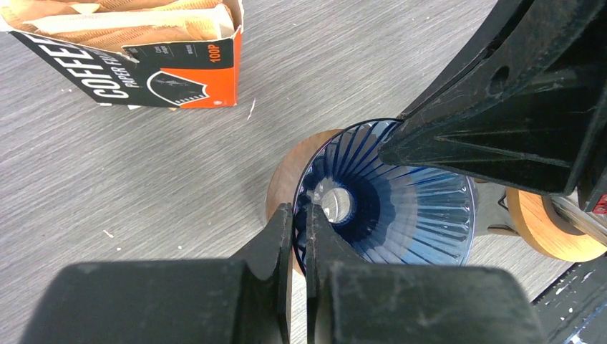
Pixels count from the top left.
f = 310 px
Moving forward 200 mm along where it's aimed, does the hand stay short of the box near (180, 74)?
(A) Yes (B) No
B
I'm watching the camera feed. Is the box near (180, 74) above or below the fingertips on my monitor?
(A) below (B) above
B
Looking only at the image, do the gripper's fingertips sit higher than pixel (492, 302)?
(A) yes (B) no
A
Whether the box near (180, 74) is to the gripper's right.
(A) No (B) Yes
A
